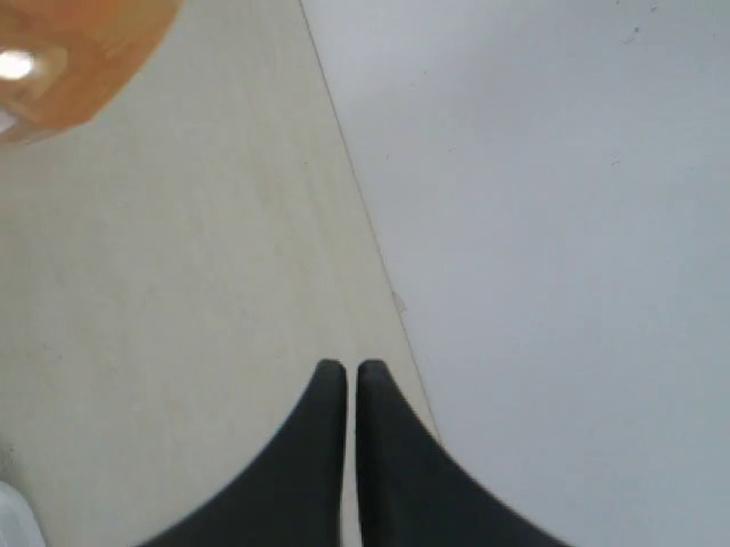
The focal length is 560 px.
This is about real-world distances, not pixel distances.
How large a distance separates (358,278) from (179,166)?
177mm

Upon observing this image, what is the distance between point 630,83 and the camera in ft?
1.040

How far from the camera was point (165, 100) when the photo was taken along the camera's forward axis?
0.410 metres

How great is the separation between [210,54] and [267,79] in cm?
5.1

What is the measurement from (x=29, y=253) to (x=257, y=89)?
21.5 centimetres

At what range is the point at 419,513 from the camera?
6.5cm

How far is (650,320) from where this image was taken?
346 mm

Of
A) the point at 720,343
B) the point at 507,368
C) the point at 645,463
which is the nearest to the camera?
the point at 720,343

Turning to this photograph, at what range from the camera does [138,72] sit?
1.316 feet

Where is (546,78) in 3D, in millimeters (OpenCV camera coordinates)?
(115, -107, 354)

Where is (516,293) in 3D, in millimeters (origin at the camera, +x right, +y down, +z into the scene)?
(115, 33, 423)

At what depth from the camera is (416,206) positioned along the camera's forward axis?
1.563 ft

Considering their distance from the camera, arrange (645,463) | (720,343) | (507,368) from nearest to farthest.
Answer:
1. (720,343)
2. (645,463)
3. (507,368)

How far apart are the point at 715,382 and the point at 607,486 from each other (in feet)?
0.418

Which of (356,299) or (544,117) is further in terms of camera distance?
(356,299)

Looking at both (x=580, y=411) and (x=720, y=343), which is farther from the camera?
(x=580, y=411)

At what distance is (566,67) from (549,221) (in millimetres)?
99

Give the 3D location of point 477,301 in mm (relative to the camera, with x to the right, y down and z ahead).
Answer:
(92, 43, 456)

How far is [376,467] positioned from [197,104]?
0.396m

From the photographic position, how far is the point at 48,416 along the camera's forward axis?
33.0cm

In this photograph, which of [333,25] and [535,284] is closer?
[535,284]

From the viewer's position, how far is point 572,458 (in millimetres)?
427

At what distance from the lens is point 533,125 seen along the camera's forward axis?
371 millimetres
